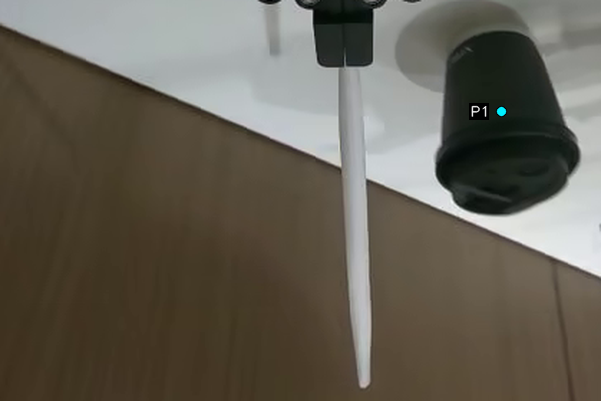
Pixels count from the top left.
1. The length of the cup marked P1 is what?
11.4cm
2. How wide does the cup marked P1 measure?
7.8cm
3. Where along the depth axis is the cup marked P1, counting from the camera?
31.8cm
